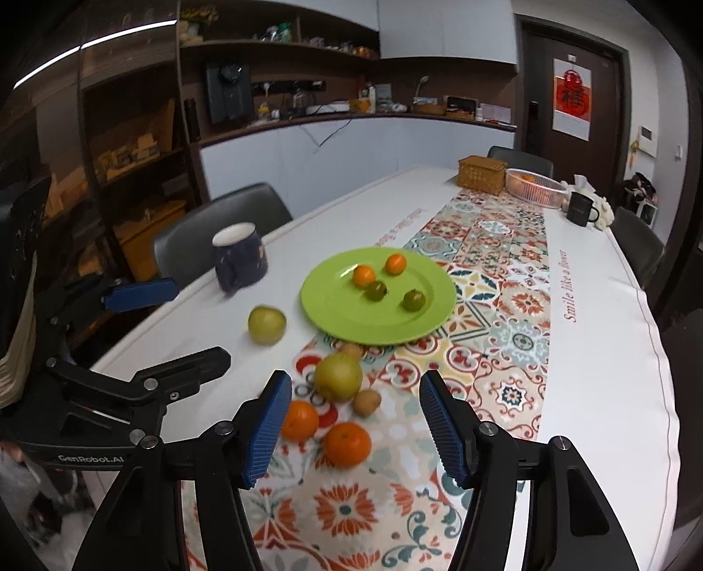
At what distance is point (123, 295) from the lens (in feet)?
0.428

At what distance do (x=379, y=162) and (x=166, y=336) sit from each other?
1770mm

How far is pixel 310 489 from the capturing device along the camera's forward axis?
19.6cm

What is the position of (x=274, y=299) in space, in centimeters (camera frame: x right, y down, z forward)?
(-12.4, -0.4, 40.4)

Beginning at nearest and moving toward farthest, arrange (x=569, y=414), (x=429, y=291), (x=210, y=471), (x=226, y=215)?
1. (x=210, y=471)
2. (x=569, y=414)
3. (x=429, y=291)
4. (x=226, y=215)

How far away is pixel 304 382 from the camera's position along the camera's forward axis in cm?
28.8

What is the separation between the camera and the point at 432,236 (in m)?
0.542

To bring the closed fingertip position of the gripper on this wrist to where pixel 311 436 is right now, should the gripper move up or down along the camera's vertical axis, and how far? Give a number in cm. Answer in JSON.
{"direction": "down", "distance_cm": 8.4}

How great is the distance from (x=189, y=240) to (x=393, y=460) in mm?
549

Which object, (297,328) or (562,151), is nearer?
(297,328)

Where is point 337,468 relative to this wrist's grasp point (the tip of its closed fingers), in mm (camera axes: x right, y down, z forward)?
(-18, 113, 83)

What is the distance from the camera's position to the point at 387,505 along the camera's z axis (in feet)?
0.596

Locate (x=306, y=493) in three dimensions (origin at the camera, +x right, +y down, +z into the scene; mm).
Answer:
(-43, 168, 193)

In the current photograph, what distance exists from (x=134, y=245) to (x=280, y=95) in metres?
1.237

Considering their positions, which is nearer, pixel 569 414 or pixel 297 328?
pixel 569 414

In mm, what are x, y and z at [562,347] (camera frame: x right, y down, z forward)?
(286, 62, 292)

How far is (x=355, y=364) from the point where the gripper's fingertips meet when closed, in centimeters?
12.9

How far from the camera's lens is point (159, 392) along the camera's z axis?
0.092 meters

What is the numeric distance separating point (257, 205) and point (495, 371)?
61.7 centimetres

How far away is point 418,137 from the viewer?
173.0 cm

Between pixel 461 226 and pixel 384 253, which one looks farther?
pixel 461 226

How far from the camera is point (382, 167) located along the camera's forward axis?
1.769 m

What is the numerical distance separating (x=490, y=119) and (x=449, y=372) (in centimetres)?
212.4

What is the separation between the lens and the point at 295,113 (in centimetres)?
134.6

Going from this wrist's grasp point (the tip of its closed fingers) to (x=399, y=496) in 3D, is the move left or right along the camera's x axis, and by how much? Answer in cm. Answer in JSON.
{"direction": "right", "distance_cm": 3.7}

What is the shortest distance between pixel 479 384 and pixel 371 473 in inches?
5.95

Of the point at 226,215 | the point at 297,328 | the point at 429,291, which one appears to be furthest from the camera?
the point at 226,215
